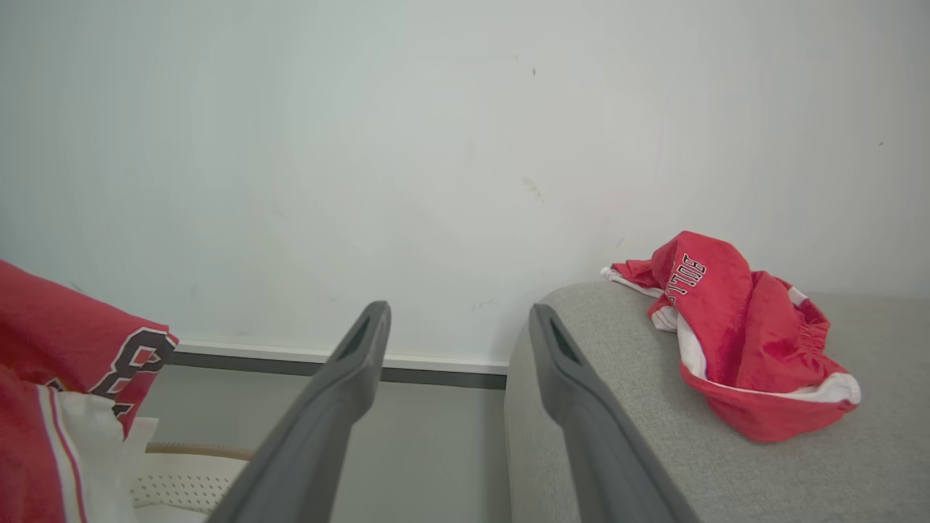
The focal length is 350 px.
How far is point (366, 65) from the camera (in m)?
0.494
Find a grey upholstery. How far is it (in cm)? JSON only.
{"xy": [847, 456], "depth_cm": 22.5}
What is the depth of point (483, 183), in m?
0.566
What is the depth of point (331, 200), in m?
0.590
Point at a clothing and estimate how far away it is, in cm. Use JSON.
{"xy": [750, 325], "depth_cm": 28.0}
